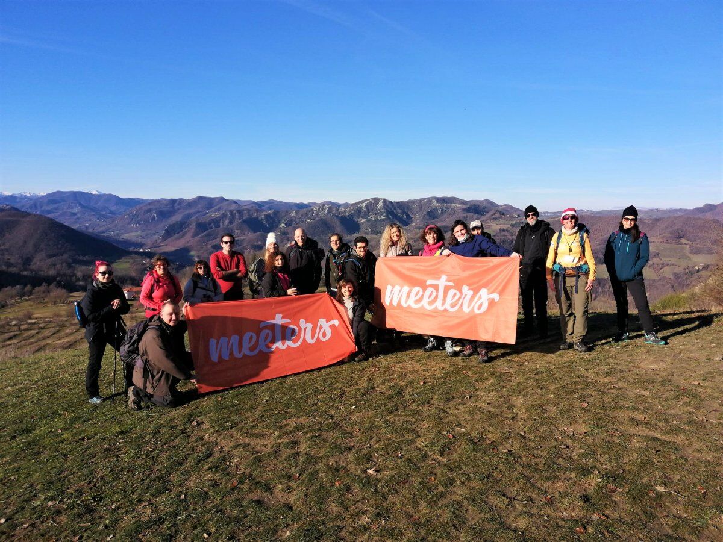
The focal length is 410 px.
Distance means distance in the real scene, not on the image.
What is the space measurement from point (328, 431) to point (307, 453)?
55cm

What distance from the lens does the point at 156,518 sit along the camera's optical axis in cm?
374

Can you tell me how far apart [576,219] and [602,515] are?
17.0 ft

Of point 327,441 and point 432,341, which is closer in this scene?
point 327,441

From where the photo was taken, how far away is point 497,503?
12.0 ft

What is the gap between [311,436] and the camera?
5156mm

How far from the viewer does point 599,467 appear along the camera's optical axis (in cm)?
407

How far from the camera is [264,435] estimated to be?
5277 mm

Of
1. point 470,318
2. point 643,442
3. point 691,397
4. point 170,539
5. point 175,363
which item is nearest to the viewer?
point 170,539

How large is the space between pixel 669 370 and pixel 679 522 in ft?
12.3

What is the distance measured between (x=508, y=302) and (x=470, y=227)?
126 inches

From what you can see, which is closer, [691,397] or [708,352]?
[691,397]

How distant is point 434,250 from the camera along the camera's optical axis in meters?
8.38

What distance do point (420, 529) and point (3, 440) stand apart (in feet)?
19.9

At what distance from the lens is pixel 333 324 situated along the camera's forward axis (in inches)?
329

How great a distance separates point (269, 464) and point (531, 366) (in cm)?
471

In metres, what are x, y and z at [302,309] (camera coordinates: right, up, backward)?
(-1.16, -0.76, -8.10)

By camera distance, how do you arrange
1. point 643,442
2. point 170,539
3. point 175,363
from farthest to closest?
point 175,363 > point 643,442 > point 170,539

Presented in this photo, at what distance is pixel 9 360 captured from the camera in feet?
47.3

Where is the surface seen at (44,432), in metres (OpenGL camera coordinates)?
(-4.59, -2.34, -5.92)

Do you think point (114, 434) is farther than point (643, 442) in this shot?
Yes

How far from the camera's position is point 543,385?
242 inches

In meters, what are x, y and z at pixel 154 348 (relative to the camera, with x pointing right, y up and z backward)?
(-3.19, -1.20, -6.30)
